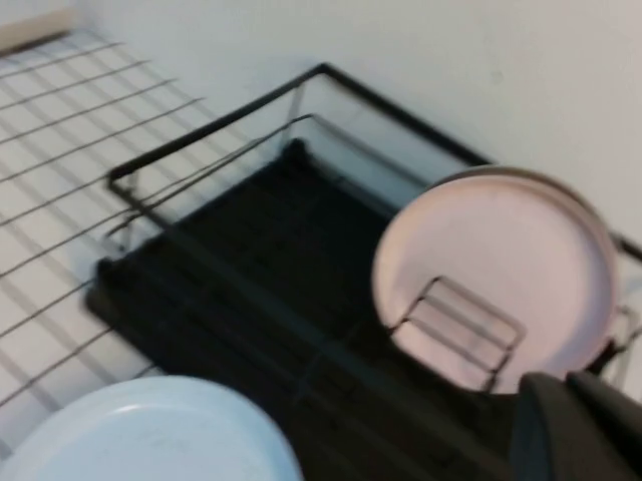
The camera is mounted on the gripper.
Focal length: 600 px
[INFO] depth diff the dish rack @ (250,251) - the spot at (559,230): 10cm
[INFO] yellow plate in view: No
